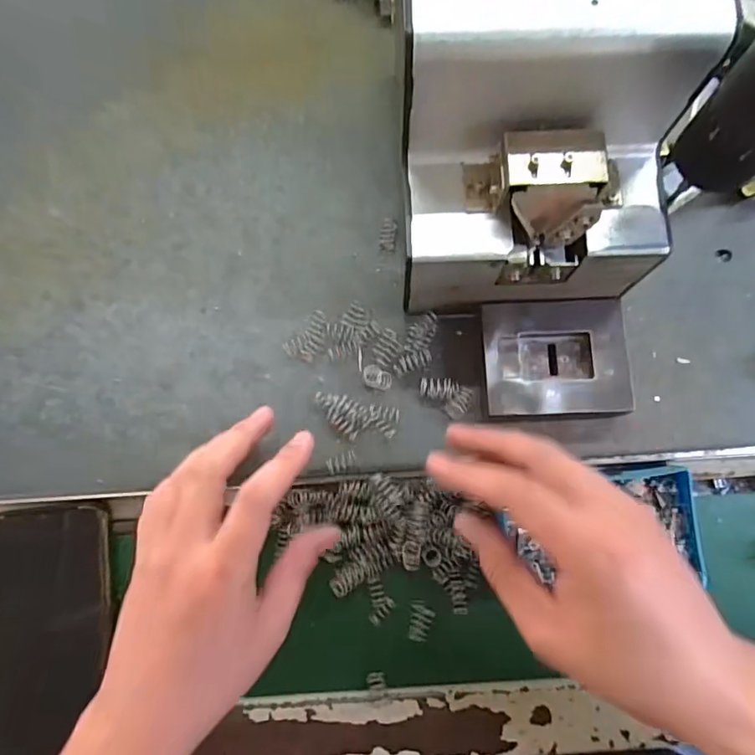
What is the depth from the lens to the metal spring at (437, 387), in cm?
31.6
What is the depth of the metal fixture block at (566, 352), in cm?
30.9
